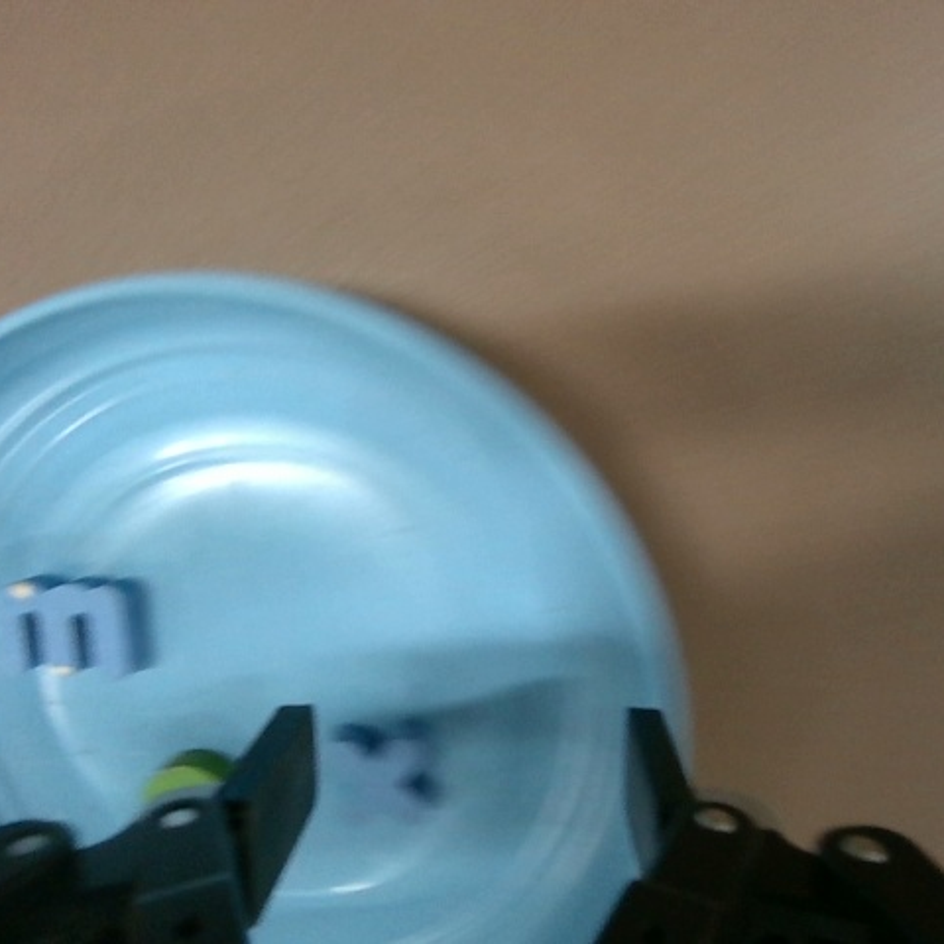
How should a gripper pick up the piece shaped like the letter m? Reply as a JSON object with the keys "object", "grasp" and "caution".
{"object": "blue letter m", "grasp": "close the fingers gently on opposite sides of the letter and lift straight up", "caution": "avoid pushing down on or tipping the dish"}
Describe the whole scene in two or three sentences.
A shiny, round light blue dish sits on a plain brown surface, with a few small objects in it, including a blue letter m, another blue piece and something green that is partly hidden. Two black gripper fingers reach in from the bottom of the view. The picture is somewhat blurry, and shadows fall across the surface on the right.
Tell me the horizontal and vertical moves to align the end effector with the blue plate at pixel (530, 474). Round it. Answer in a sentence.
To face the blue plate at pixel (530, 474) head-on, the hand should translate 1 centimetre to the right and 6 centimetres up.
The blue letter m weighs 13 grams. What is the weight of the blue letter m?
13 grams
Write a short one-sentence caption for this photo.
A robot gripper hovers over a blue dish holding small toy-like pieces.
